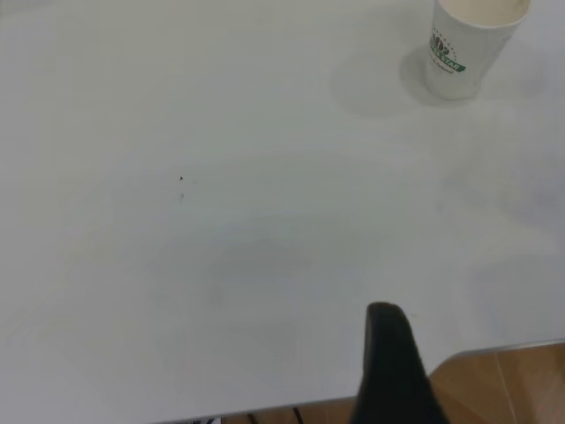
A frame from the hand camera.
est. distance the wooden floor at (503, 389) to the spot at (134, 335): 0.949 meters.
spatial distance the spot at (393, 98) to the cup at (472, 40): 0.113 meters.
front-most of the cup at (472, 40), the wooden floor at (503, 389): The cup.
the spot at (275, 146) vs the spot at (315, 330) farther: The spot at (275, 146).
the spot at (393, 98) compared to the spot at (252, 386), nearer: The spot at (252, 386).
the spot at (202, 343) depth from viewpoint: 0.473 meters.
camera range to the spot at (250, 373): 0.462 meters.
measured distance the spot at (250, 373) to the spot at (315, 330): 0.067 meters.
